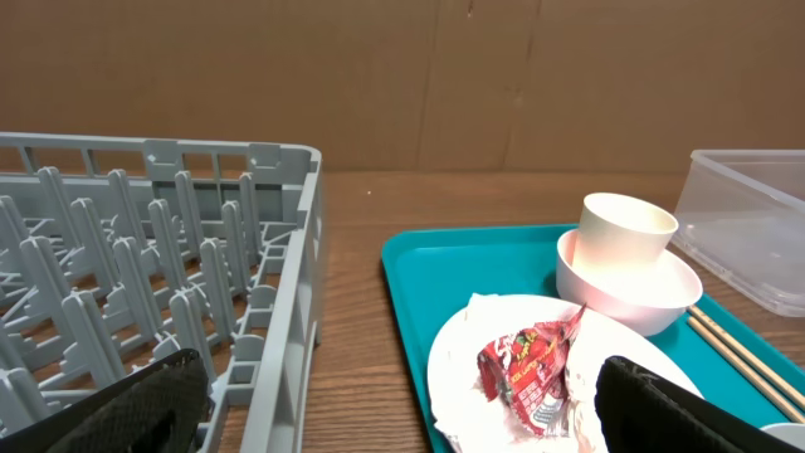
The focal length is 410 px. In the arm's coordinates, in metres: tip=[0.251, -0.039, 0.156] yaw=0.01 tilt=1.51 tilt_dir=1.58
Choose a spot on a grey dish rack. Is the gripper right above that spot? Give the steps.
Grey dish rack: at (185, 224)
Where the gripper would land: below the picture
Gap right in the picture ≈ -0.186 m
Gap up in the picture ≈ 0.255 m
Picture right, in the arm's axes = (cos(yaw), sin(yaw)) = (cos(0.01), sin(0.01)) = (1.000, 0.010)
Picture up, in the arm's axes = (-sin(yaw), cos(yaw)) = (-0.010, 1.000)
Move = gap right × picture right + gap up × picture up = -0.186 × (1.000, 0.010) + 0.255 × (-0.010, 1.000) = (-0.189, 0.253) m
Target = tip + move = (0.251, -0.039) + (-0.189, 0.253) = (0.062, 0.214) m
Distance to move = √((-0.189)² + 0.253²) = 0.316 m
Lined up (within 0.02 m)? 0.316 ≥ 0.02, so no
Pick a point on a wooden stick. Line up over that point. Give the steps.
Wooden stick: at (777, 400)
Where the gripper would land: below the picture
Gap right in the picture ≈ 0.291 m
Gap up in the picture ≈ 0.130 m
Picture right, in the arm's axes = (cos(yaw), sin(yaw)) = (cos(0.01), sin(0.01)) = (1.000, 0.010)
Picture up, in the arm's axes = (-sin(yaw), cos(yaw)) = (-0.010, 1.000)
Move = gap right × picture right + gap up × picture up = 0.291 × (1.000, 0.010) + 0.130 × (-0.010, 1.000) = (0.290, 0.133) m
Target = tip + move = (0.251, -0.039) + (0.290, 0.133) = (0.541, 0.094) m
Distance to move = √(0.290² + 0.133²) = 0.319 m
Lined up to begin with (within 0.02 m)? 0.319 ≥ 0.02, so no
